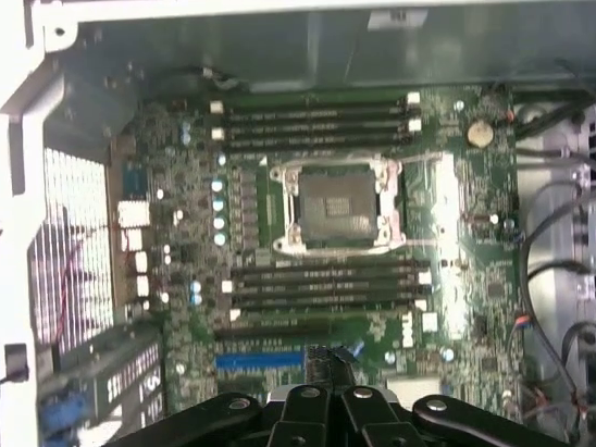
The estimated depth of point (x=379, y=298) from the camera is 33 cm.
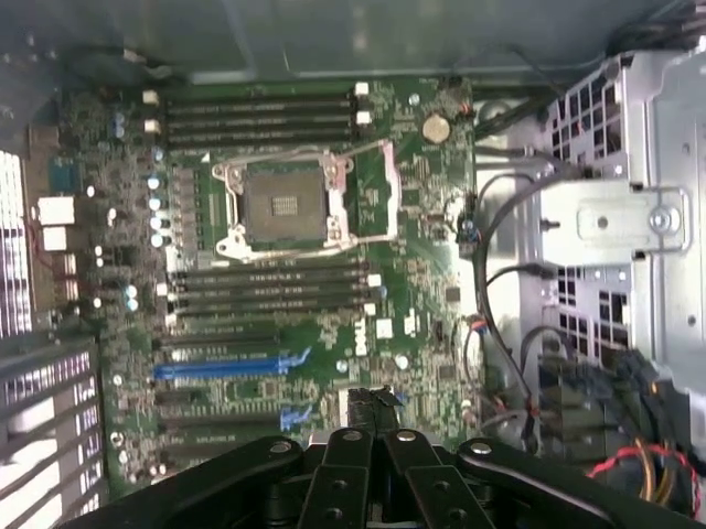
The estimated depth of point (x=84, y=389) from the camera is 30 cm.
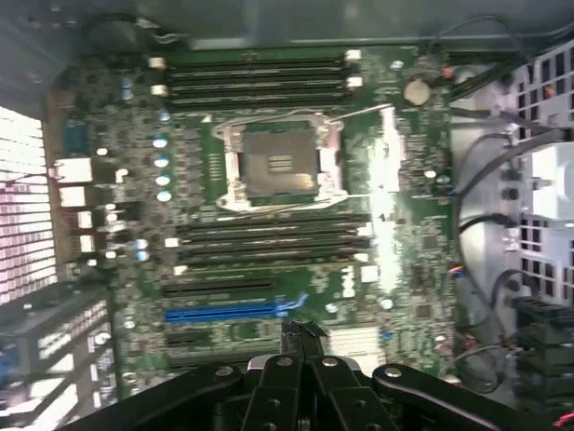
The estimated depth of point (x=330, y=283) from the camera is 30 cm.
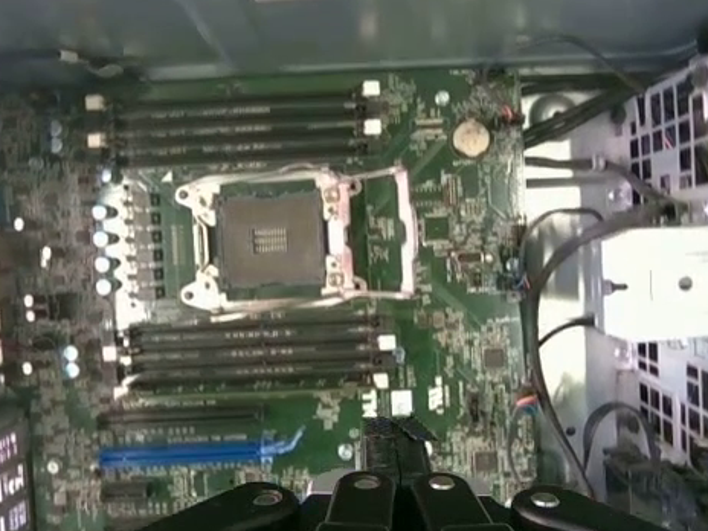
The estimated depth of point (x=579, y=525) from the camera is 9 cm.
